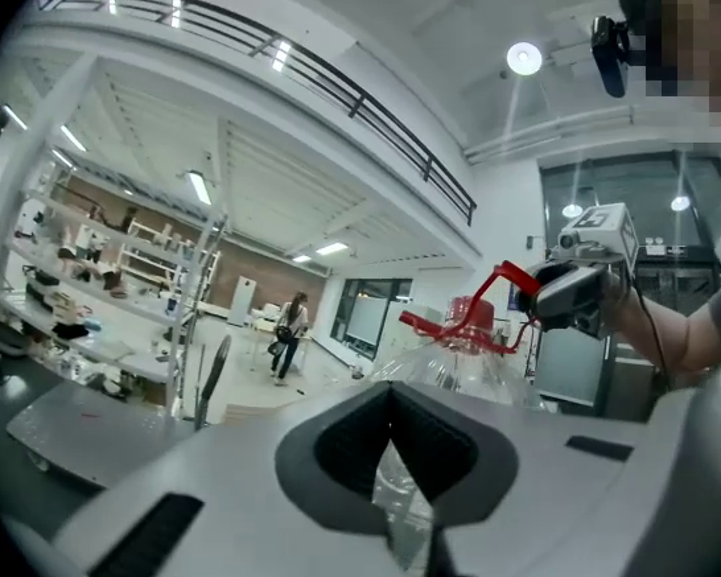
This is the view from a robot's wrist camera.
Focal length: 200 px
Q: Which sits in front relative to the camera, the spot at pixel (304, 390) or the spot at pixel (403, 293)?
A: Closer: the spot at pixel (304, 390)
Q: Guess how far the spot at pixel (234, 268) is from the lens. (Unit: metres) Round it.
A: The depth is 5.7 m.
Q: How far is it from the spot at pixel (403, 293) over to the spot at pixel (346, 382)? (Unit: metres) Round it.
A: roughly 2.4 m
Q: Which has the lower depth value, the spot at pixel (448, 149) or the spot at pixel (400, 300)?
A: The spot at pixel (448, 149) is closer.
Q: Give an estimate of the distance between the spot at pixel (448, 149) and the spot at pixel (234, 268). (Unit: metres) Round it.
A: Roughly 6.4 m.
Q: What is the distance between the camera and the spot at pixel (346, 382)? (Unit: metres) Round it.
A: I'd say 4.0 m.
Q: Find the distance between the spot at pixel (334, 276) and the camera. (Unit: metres) Round it.
A: Depth: 6.5 m.
